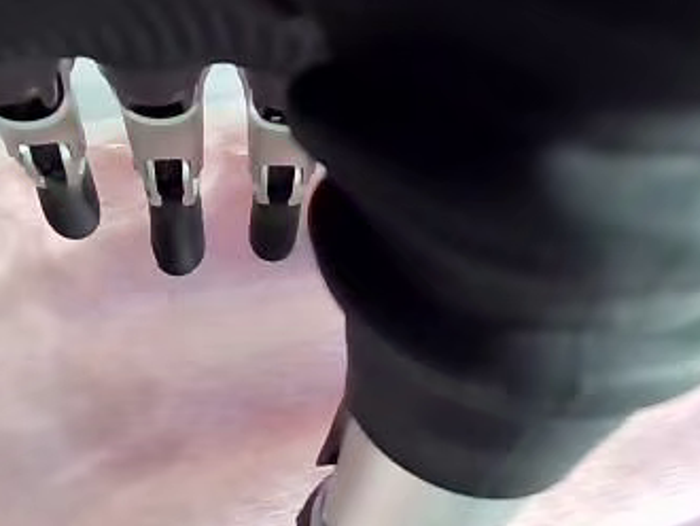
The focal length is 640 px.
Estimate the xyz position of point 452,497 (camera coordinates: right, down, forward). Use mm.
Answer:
(12, 28, 75)

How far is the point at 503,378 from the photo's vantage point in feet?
0.196

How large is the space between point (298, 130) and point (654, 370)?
3.9 cm

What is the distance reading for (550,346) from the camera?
0.059 meters

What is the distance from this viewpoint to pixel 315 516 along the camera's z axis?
0.106m

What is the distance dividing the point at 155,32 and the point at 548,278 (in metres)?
0.047

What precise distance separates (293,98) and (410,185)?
17 millimetres

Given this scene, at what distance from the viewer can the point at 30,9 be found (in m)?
0.067

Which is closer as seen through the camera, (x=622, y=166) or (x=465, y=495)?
(x=622, y=166)

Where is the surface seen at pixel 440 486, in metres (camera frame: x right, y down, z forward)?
(0.010, 0.026, 0.074)

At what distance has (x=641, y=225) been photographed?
5.2 cm

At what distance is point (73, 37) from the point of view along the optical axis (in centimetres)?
7.1

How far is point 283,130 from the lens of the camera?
0.396ft

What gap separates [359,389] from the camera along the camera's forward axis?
7.6cm

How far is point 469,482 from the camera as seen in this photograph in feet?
0.237

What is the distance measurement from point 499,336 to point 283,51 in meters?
0.037

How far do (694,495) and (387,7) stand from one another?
0.679 ft

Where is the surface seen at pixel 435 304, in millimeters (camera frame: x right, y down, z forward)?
(8, 4, 62)
